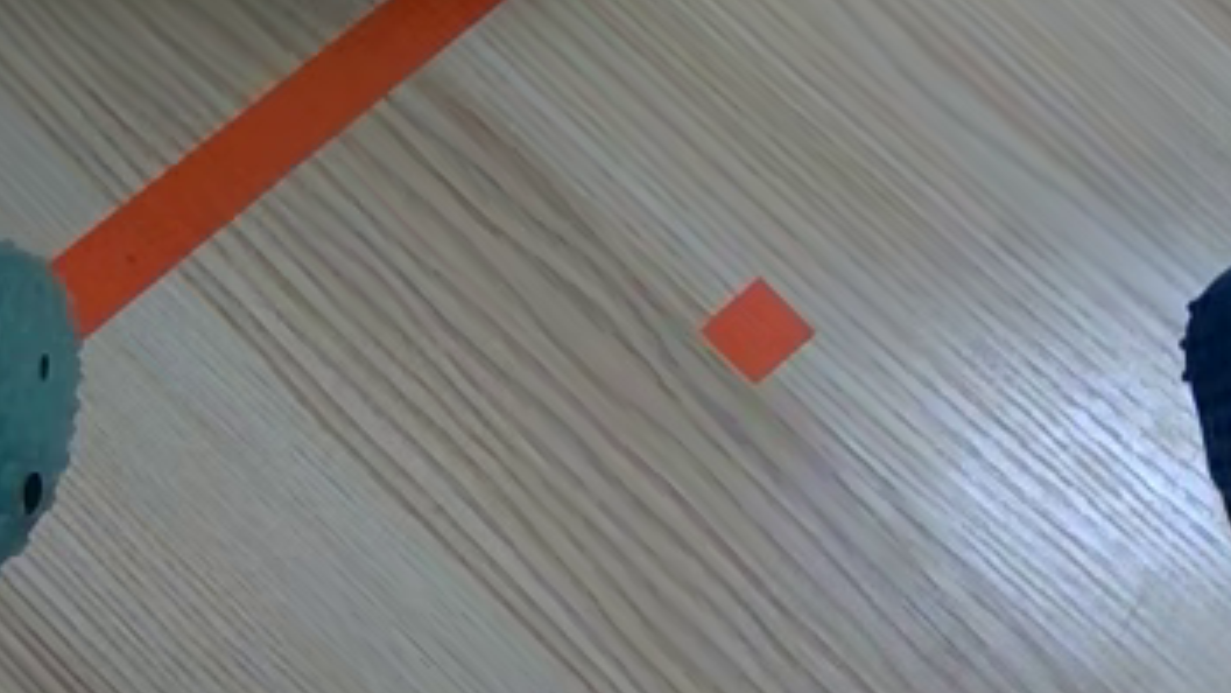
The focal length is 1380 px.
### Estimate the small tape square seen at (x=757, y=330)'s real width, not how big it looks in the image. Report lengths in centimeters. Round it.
2 centimeters

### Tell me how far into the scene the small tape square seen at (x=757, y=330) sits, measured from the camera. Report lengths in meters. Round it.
0.33 meters

